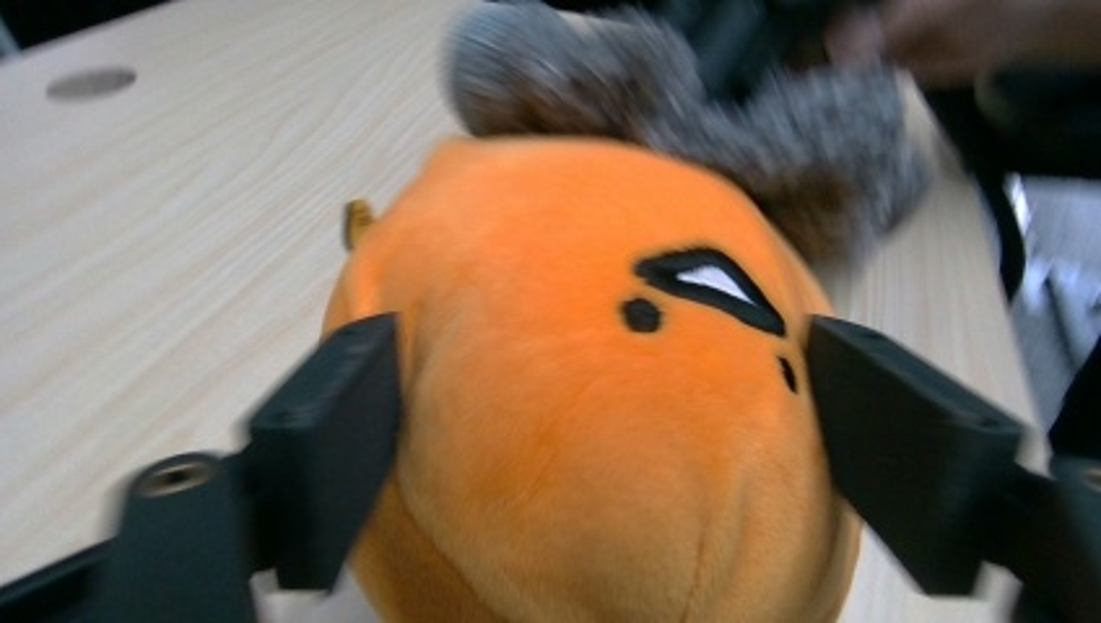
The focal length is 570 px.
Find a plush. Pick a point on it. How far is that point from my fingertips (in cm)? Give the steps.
Where the fingertips would meet: pixel (598, 349), depth ≈ 11.4 cm
Plush: pixel (608, 491), depth ≈ 7.2 cm
Forward = object depth − fingertip depth = 7.2 − 11.4 = -4.2 cm
Right of the fingertips ≈ -0.2 cm
Down from the fingertips ≈ 1.5 cm
Total distance = √(forward² + right² + down²) = √((-4.2)² + (-0.2)² + 1.5²) = 4.5 cm
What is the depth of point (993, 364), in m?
0.207
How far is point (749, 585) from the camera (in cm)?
7.3
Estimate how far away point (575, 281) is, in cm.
8.5
